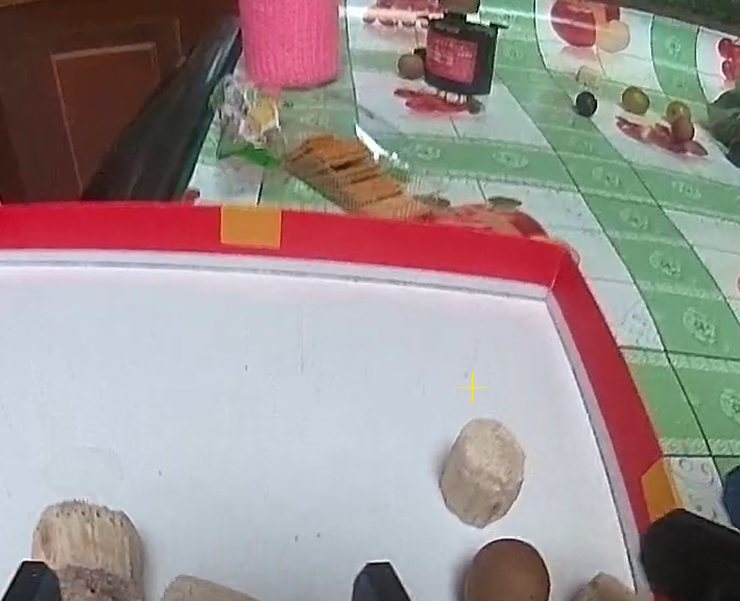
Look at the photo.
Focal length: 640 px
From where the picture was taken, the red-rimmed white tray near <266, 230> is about 10.2 inches away.
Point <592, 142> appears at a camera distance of 18.1 inches.
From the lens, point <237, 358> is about 8.8 inches away.
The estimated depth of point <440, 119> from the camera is 17.9 inches.
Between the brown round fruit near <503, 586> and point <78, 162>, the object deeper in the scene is point <78, 162>.
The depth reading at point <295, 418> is 8.1 inches.
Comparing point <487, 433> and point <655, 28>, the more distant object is point <655, 28>.
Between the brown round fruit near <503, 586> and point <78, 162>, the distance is 56.2 inches.
